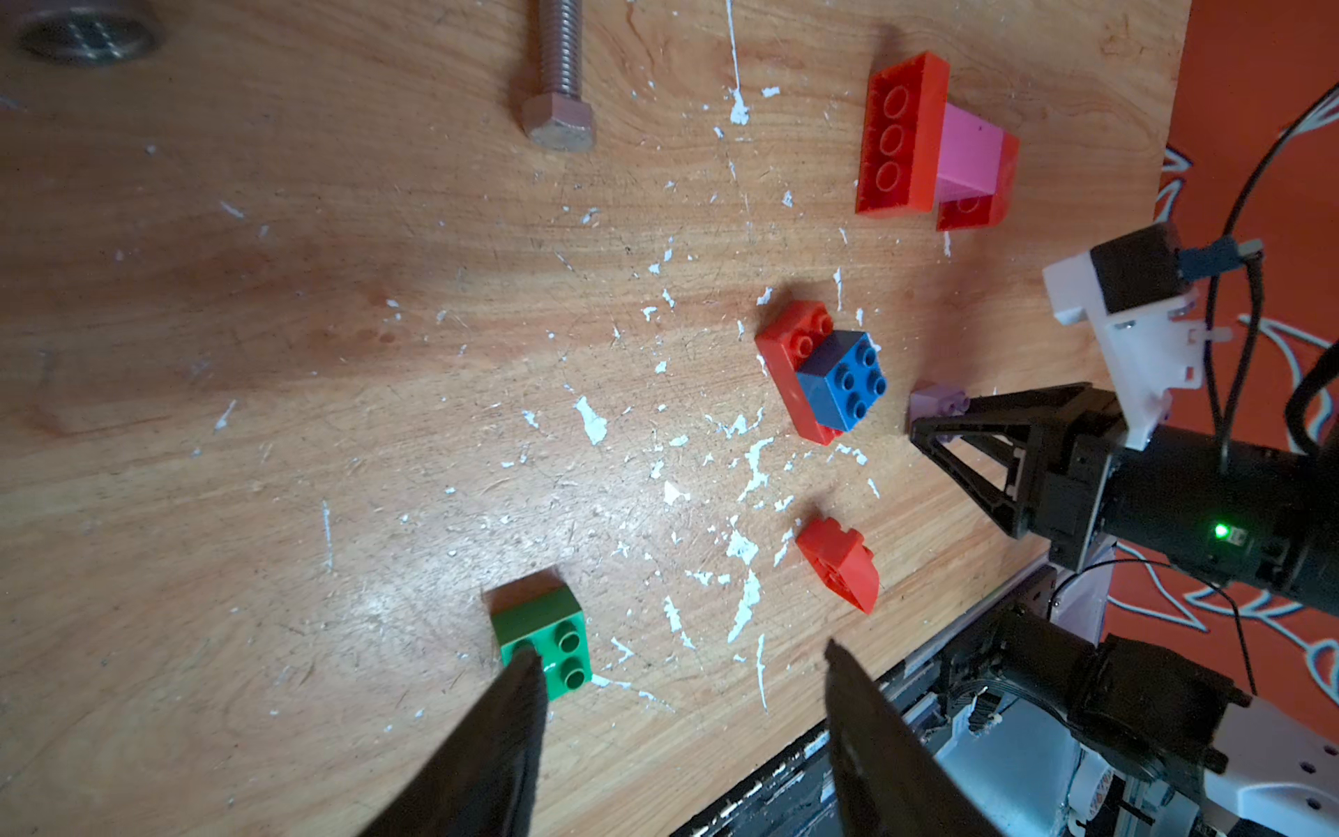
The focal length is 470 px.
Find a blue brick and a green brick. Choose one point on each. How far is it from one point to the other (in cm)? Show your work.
Blue brick: pixel (844, 381), depth ~ 21.7 cm
Green brick: pixel (546, 623), depth ~ 17.7 cm
Difference across the image ~ 15.4 cm
Depth difference = 21.7 - 17.7 = 4.0 cm
Total distance = sqrt(difference across the image**2 + depth difference**2) = sqrt(15.4**2 + 4.0**2) = 15.9 cm
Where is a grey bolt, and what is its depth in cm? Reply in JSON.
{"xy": [555, 114], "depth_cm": 14.5}
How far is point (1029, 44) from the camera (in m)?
0.313
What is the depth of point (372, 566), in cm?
15.8
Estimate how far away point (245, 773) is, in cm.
15.0
